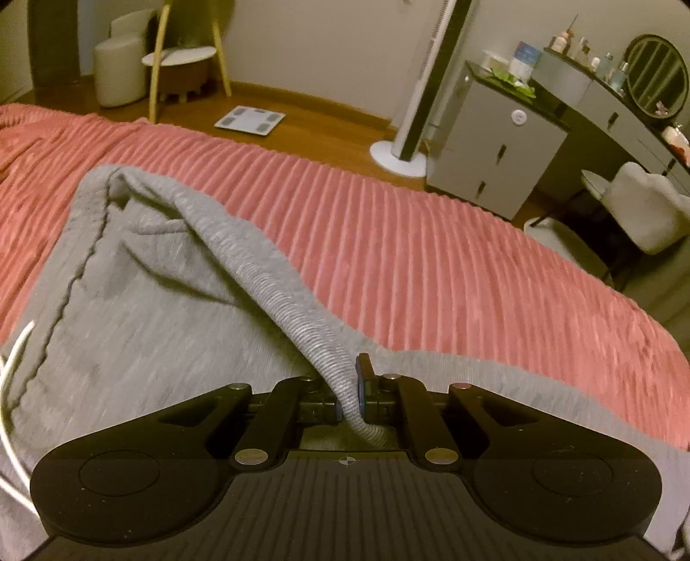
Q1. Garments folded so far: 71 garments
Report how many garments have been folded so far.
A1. 71 garments

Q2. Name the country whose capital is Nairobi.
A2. Nairobi is the capital of Kenya.

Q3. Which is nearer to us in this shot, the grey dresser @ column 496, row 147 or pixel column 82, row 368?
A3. pixel column 82, row 368

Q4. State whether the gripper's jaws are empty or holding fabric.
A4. Holding grey fabric

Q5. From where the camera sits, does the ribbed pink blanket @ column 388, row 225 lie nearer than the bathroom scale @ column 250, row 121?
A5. yes

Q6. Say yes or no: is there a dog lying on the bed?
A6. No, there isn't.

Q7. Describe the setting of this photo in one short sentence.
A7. It is a bedroom with a wooden floor, seen from over a bed.

